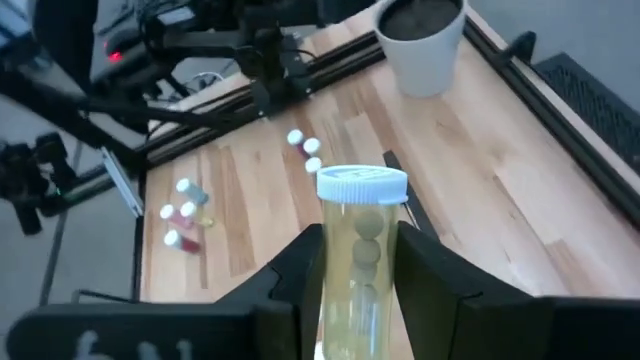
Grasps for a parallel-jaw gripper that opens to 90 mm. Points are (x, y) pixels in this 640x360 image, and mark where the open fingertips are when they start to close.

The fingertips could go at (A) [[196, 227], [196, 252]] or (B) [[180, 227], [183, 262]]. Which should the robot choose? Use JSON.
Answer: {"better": "B", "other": "slips"}

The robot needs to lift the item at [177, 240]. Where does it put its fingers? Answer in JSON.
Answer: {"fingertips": [[176, 255], [190, 231]]}

